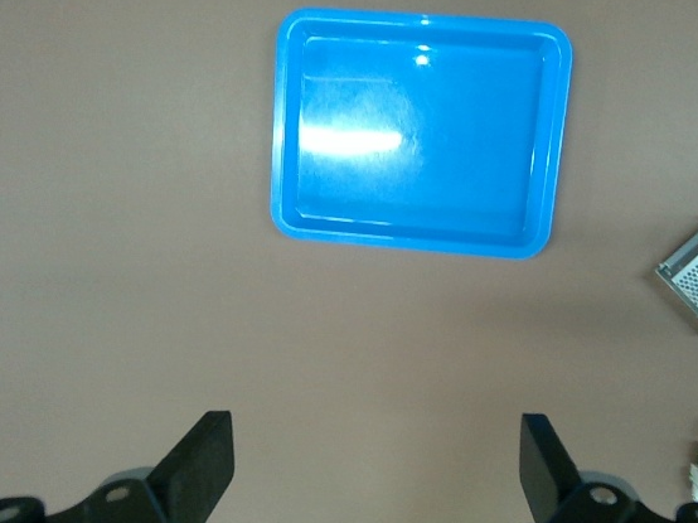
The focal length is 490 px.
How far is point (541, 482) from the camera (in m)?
0.127
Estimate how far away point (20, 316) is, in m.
0.658
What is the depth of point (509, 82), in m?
0.571
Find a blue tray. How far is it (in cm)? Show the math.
Position in the image: (418, 124)
Opposite edges: (275, 122), (559, 142)
Size in pixels = √((559 − 275)² + (142 − 122)²) = 285 px
Actual size ≈ 32.8 cm
Depth = focal length × actual size ÷ size in pixels = 490 × 32.8 ÷ 285 = 56.4 cm
